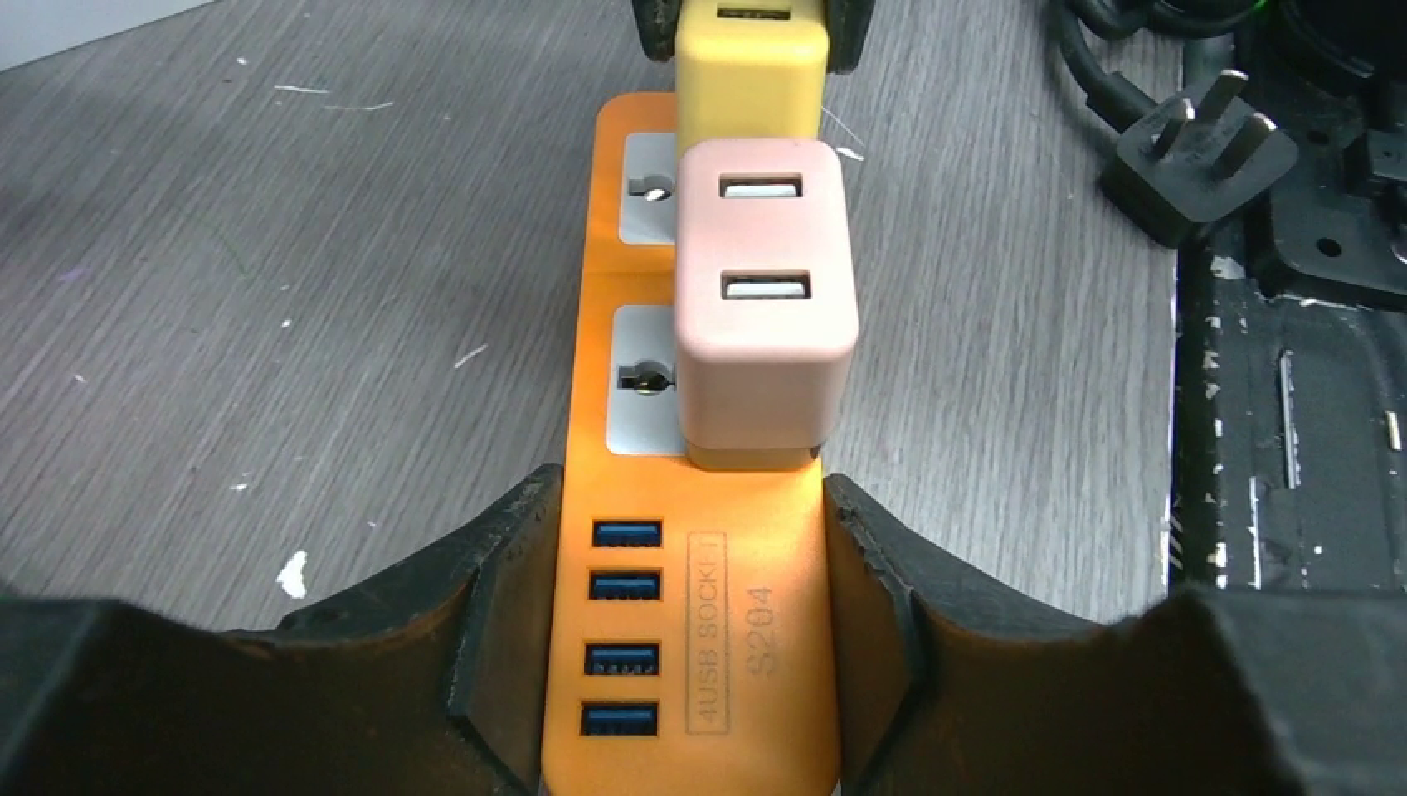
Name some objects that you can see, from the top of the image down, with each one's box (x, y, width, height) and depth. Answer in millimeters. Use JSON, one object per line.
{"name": "yellow USB charger", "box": [675, 0, 155, 154], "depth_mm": 117}
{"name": "pink USB charger", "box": [675, 139, 184, 330], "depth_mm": 97}

